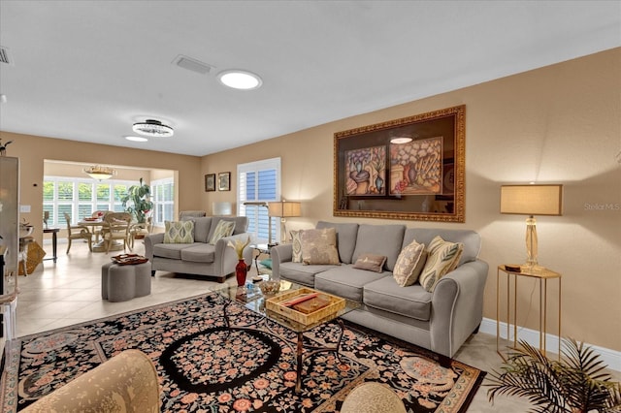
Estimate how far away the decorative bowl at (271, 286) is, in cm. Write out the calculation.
Endpoints: (259, 286), (280, 286)
True size ≈ 18.8 cm
Size in pixels = 280 - 259 = 21 px
Focal length ≈ 290 px
Depth = focal length · true size / size in pixels = 290 · 18.8 / 21 = 259.6 cm
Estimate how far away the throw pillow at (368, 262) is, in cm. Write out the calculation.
Endpoints: (356, 260), (384, 265)
True size ≈ 31.6 cm
Size in pixels = √((384 - 356)² + (265 - 260)²) = 28 px
Depth = focal length · true size / size in pixels = 290 · 31.6 / 28 = 327.3 cm
